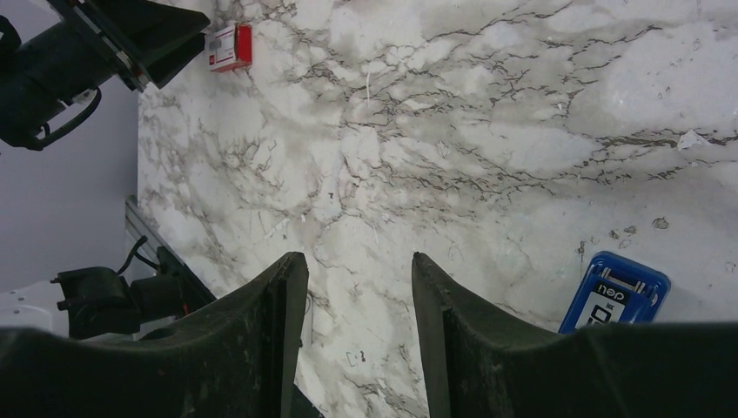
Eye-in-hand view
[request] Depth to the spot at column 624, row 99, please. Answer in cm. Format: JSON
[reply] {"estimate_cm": 17.4}
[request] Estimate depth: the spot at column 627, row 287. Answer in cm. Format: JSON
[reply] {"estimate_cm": 15.5}
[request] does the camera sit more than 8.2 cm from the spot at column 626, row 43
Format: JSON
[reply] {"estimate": true}
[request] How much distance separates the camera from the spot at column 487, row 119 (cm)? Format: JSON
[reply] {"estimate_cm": 22.0}
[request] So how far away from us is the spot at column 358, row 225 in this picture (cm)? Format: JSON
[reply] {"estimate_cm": 30.2}
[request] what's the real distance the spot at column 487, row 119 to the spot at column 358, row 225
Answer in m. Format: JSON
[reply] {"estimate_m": 0.131}
